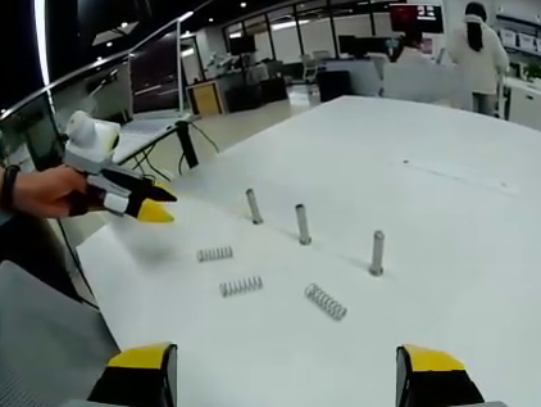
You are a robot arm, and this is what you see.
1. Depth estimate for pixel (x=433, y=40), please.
approx. 2363 millimeters
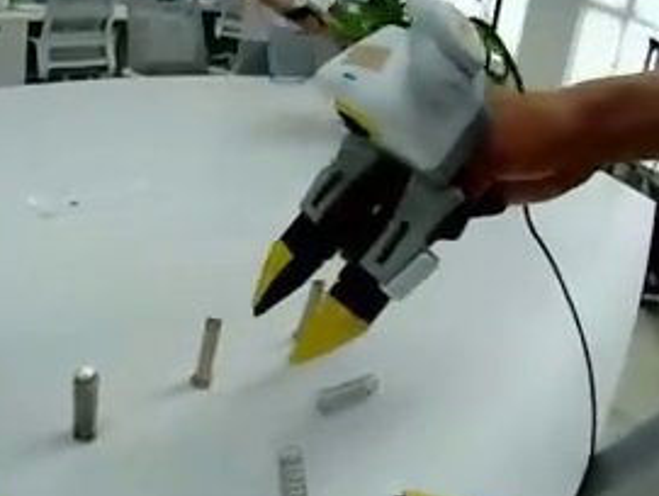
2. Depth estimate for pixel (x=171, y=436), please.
approx. 310 millimeters
